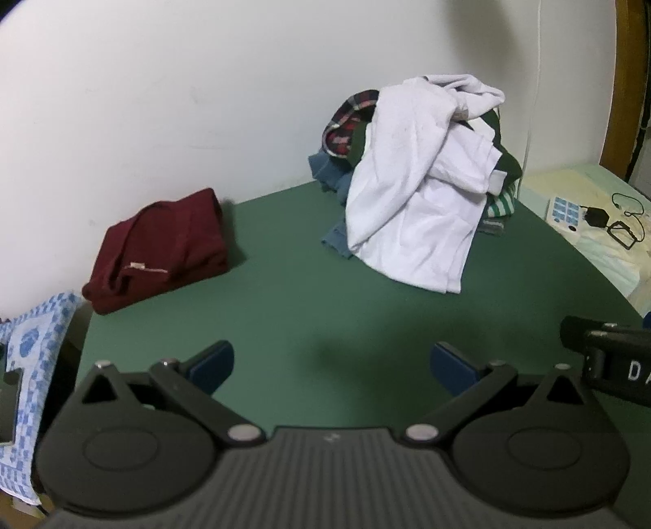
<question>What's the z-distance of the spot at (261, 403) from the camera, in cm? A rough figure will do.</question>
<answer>roughly 28 centimeters</answer>
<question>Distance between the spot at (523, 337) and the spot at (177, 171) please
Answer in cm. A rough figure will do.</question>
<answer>roughly 60 centimeters</answer>
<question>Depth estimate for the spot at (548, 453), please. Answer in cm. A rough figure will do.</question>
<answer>roughly 4 centimeters</answer>
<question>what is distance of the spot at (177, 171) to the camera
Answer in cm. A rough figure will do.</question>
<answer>roughly 49 centimeters</answer>
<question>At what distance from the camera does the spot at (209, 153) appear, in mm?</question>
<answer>roughly 489 millimeters</answer>
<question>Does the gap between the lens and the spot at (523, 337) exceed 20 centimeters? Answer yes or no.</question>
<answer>yes</answer>
